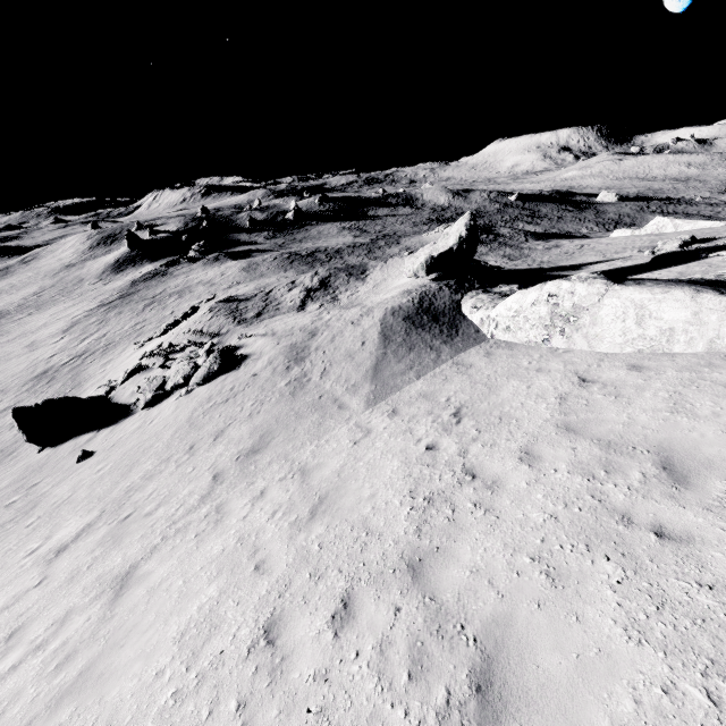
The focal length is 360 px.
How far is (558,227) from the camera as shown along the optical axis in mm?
73250

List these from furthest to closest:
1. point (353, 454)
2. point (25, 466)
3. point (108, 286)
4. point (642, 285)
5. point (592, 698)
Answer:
1. point (108, 286)
2. point (25, 466)
3. point (642, 285)
4. point (353, 454)
5. point (592, 698)

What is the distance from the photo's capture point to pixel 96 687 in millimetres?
5234

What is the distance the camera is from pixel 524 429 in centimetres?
762

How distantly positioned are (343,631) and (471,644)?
1.65 meters

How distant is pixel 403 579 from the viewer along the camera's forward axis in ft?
16.9

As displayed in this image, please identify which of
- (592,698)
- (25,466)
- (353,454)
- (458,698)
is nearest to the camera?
(592,698)

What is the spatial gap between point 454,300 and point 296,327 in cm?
836

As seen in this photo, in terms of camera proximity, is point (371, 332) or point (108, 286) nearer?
point (371, 332)

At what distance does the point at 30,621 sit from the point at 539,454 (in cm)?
1055

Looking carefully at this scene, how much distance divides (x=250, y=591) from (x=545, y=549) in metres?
4.57

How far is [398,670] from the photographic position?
405cm

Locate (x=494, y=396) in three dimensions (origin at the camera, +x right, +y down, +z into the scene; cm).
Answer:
(338, 86, 936)

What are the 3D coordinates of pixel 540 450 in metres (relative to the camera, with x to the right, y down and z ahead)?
(3.31, 1.64, 6.77)

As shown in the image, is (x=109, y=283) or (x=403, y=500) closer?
(x=403, y=500)

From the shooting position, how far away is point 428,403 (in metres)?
10.2

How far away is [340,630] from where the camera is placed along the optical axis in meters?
4.75

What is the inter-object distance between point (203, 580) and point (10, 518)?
10.7 m

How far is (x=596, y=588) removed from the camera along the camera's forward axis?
414cm

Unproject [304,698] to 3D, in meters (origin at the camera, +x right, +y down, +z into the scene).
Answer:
(-0.66, 3.80, 4.11)

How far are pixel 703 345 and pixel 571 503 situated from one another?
6.09m

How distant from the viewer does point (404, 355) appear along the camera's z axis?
43.3 feet

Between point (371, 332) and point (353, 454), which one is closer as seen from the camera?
point (353, 454)
